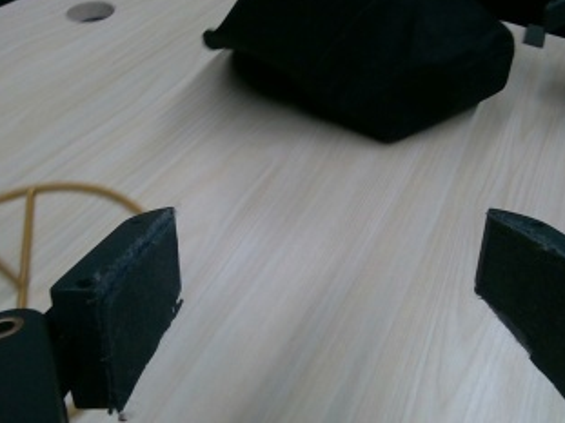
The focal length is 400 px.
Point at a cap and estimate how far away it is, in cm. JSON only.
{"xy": [371, 49], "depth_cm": 28.2}
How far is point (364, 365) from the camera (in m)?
0.207
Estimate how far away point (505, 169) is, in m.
0.304
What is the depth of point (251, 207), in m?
0.268
